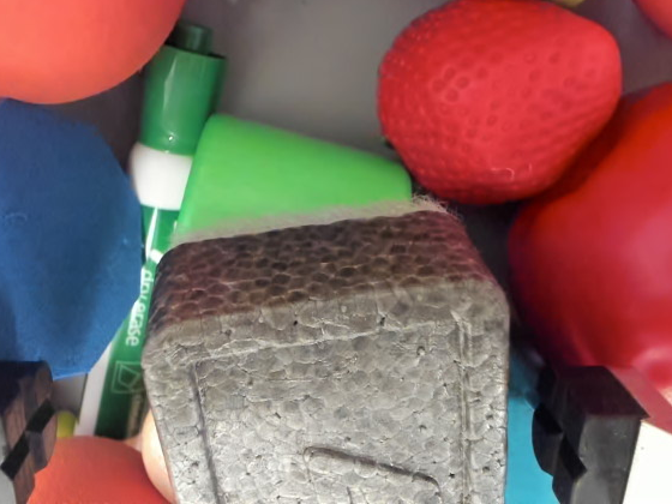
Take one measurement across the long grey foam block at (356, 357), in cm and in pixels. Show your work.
Physical size ≈ 4.9 cm
Endpoints: (144, 357), (507, 357)
Apparent size = 507 - 144 = 363 px
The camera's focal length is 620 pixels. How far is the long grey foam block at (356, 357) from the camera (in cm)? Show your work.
Depth = focal length · physical size / apparent size = 620 · 4.9 / 363 = 8.4 cm
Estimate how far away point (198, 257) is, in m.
0.09
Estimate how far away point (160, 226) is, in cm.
14.2
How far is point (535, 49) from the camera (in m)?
0.11
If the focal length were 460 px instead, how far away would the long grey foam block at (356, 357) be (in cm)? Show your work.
Depth = focal length · physical size / apparent size = 460 · 4.9 / 363 = 6.2 cm
